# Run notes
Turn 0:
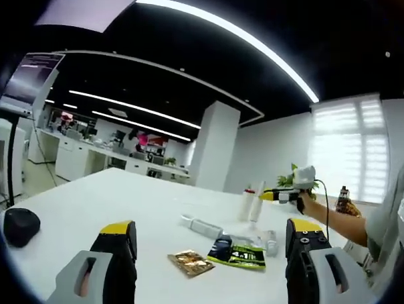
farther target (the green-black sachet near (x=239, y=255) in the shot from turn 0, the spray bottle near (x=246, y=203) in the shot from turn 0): the spray bottle
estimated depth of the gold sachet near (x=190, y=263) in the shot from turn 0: 189 mm
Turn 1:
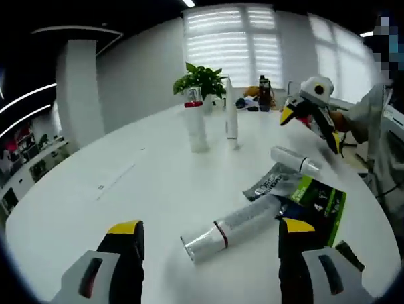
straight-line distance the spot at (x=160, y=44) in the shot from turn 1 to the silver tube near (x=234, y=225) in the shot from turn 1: 3007 mm
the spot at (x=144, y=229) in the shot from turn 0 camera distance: 270 mm
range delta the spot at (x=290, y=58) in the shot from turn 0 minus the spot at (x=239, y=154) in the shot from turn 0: -2469 mm
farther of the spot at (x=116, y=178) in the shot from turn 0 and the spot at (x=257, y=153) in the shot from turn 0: the spot at (x=257, y=153) in the shot from turn 0
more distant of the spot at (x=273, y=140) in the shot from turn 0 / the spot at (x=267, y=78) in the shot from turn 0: the spot at (x=273, y=140) in the shot from turn 0
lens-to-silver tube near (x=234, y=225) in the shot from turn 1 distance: 131 mm
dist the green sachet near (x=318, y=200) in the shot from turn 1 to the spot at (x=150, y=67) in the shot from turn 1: 2960 mm
